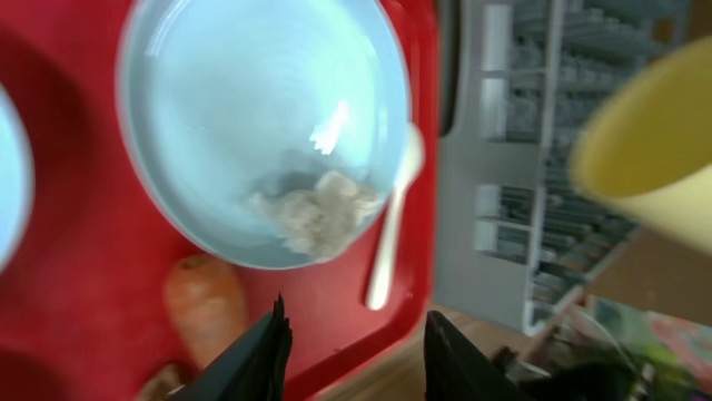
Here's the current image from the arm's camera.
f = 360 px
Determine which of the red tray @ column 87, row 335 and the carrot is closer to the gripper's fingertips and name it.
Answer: The carrot
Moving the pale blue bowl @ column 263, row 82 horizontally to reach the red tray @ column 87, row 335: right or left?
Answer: Left
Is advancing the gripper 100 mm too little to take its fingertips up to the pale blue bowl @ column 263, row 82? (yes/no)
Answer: Yes
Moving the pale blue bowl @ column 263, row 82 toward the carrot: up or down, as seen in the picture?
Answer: Down
